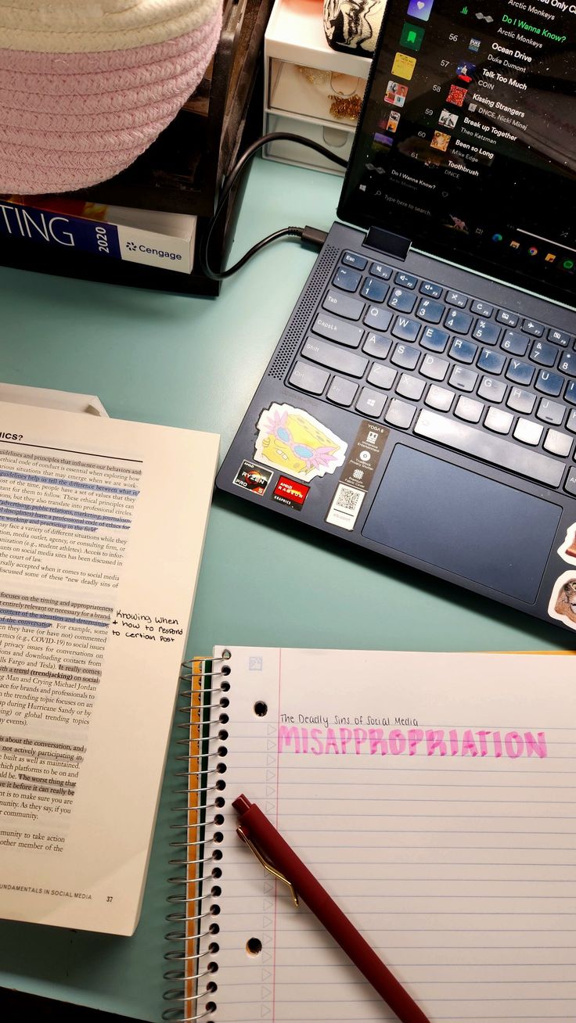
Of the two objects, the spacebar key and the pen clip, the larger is the spacebar key.
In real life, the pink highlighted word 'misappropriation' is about 13.5 centimetres long.
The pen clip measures 0.4 centimetres across.
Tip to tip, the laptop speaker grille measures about 8.5 centimetres.
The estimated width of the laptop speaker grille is 1.0 centimetres.
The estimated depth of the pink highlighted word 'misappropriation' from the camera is 55.2 centimetres.
